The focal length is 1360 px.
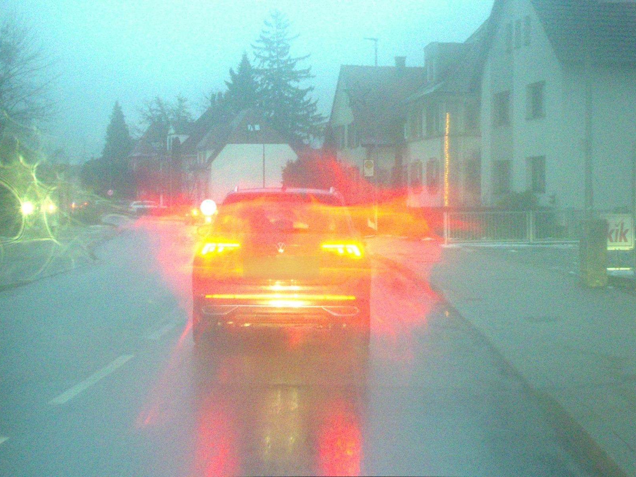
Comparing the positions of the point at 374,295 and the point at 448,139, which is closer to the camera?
the point at 374,295

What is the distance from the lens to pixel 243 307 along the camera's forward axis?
42.0 feet

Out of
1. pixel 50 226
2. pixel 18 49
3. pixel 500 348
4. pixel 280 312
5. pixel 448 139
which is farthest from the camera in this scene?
pixel 448 139

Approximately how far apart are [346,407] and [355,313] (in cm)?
89

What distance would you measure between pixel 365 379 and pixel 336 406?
0.48 meters

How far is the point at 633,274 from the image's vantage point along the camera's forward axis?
21712 mm

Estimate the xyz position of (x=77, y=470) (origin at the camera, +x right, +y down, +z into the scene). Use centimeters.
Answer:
(-133, 128, 757)

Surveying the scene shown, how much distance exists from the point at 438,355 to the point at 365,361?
878 mm

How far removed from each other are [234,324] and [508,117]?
45.7 metres

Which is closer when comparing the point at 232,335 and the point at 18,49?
the point at 232,335

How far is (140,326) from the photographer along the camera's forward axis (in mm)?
15467

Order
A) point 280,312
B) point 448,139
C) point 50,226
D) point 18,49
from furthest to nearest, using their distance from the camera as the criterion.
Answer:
1. point 448,139
2. point 50,226
3. point 18,49
4. point 280,312

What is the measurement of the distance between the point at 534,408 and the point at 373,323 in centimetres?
313

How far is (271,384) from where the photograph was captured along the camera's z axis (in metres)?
12.9

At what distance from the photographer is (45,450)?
8116mm

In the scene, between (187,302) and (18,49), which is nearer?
(187,302)

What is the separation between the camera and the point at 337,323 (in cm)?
1281

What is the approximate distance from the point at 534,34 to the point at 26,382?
144ft

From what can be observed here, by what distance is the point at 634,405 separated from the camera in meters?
9.40

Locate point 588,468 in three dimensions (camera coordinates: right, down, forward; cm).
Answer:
(156, 132, 785)

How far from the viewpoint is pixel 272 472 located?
12855 millimetres

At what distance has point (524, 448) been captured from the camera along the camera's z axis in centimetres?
839

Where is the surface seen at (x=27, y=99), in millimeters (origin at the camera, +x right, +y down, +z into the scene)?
(-5175, -2457, 24305)
